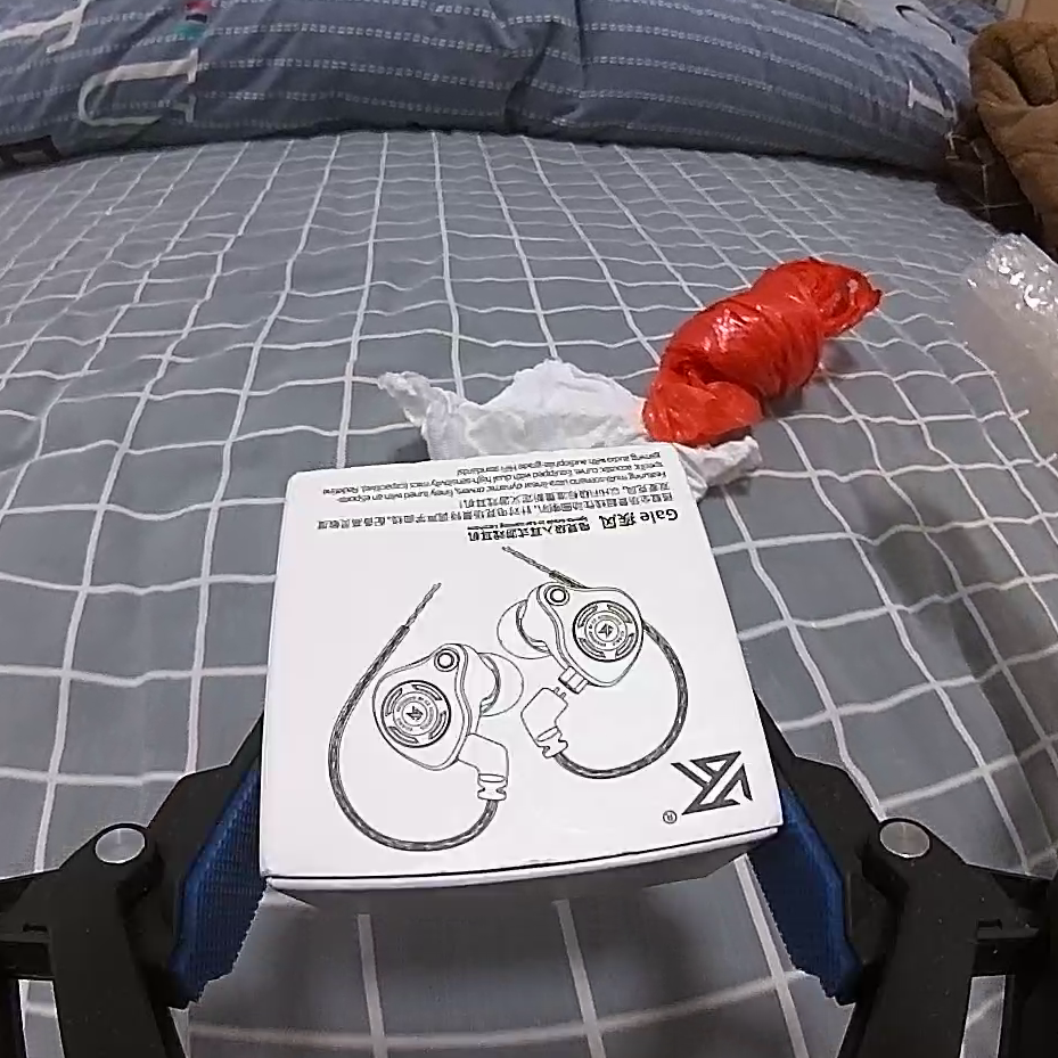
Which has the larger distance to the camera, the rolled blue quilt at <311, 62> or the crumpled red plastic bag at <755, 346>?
the rolled blue quilt

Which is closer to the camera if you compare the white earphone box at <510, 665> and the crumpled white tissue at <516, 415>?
the white earphone box

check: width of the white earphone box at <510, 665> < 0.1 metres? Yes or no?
yes

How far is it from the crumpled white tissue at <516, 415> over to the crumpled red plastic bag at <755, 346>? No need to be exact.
4 inches

